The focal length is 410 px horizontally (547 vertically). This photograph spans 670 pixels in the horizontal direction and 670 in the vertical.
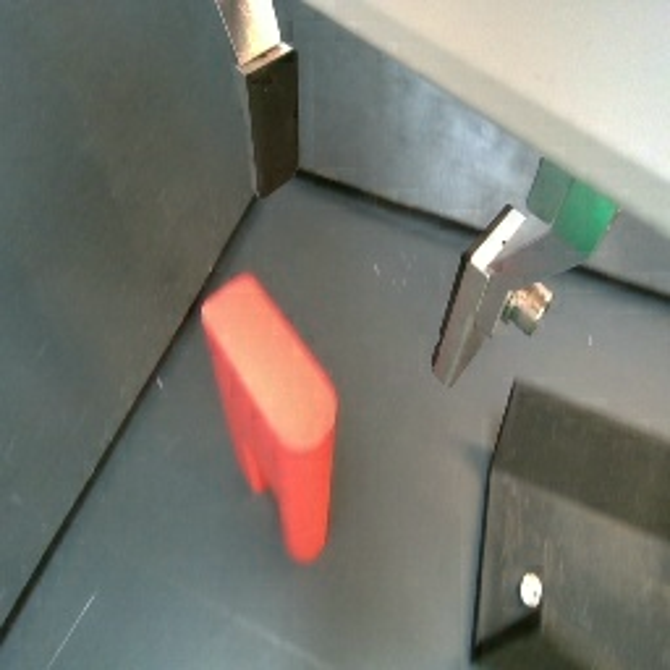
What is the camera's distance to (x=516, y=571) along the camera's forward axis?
0.684ft

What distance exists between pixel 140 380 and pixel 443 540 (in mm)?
189

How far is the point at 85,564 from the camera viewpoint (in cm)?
20.9

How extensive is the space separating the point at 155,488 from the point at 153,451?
1.7cm

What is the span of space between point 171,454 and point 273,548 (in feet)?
0.242

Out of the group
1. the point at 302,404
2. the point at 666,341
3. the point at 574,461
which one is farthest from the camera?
the point at 666,341

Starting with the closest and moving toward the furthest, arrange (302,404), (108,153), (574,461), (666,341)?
(302,404)
(574,461)
(108,153)
(666,341)

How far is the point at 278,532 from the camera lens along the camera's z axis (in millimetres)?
220

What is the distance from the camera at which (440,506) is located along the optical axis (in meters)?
0.230

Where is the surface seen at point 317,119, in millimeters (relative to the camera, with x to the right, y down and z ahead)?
(-8, -138, 344)

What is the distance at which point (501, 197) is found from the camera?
1.046 ft

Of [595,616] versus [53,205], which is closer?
[595,616]

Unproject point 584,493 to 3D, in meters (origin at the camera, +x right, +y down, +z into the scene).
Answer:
(0.142, 0.064, 0.223)

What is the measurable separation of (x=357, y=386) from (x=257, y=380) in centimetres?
12.8

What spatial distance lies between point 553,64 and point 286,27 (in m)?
0.329

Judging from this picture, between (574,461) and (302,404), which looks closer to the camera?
(302,404)

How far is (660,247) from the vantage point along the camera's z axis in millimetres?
295

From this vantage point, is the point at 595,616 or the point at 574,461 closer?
the point at 595,616

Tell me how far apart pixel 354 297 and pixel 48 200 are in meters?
0.192

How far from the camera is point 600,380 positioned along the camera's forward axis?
27.2 cm

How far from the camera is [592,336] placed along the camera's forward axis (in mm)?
290

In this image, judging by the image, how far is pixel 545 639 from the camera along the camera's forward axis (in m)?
0.138

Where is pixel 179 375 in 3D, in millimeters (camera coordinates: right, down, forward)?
(-95, 18, 263)
